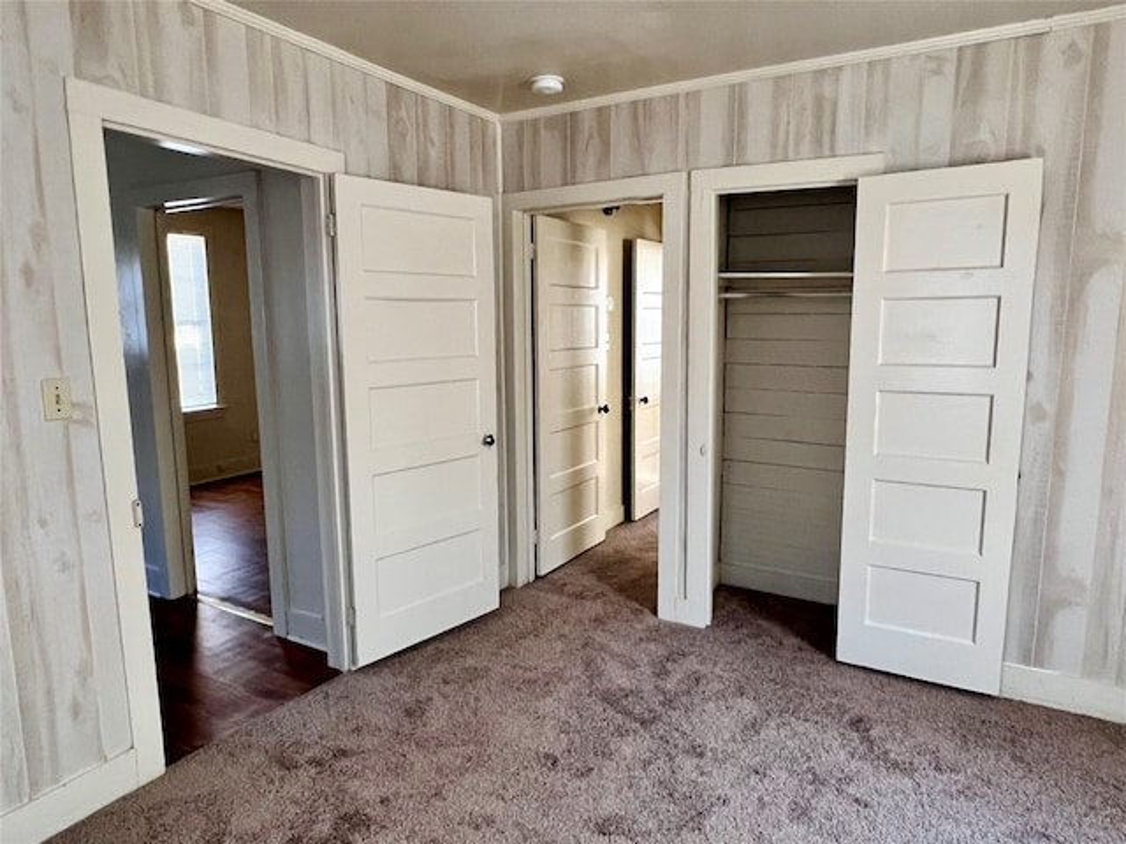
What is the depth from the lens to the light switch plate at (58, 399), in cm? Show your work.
Edge pixels: (56, 377), (56, 421)
Actual size parallel to the image plane ≈ 12.7 cm
Size in the image = 421 − 377 = 44 px
Focal length ≈ 740 px
Depth = focal length × actual size / size in the image = 740 × 12.7 / 44 = 213.6 cm
